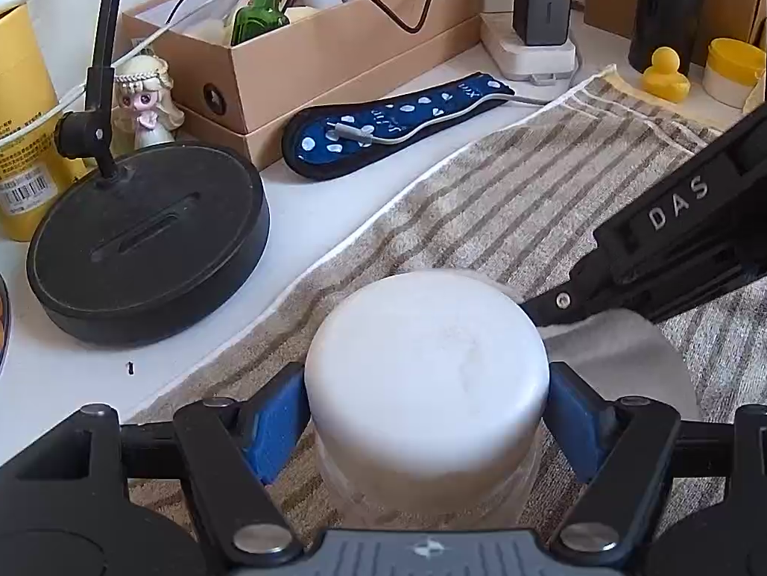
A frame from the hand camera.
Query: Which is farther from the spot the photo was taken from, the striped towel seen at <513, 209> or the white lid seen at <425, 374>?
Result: The striped towel.
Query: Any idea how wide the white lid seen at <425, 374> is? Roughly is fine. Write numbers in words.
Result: Six centimetres.
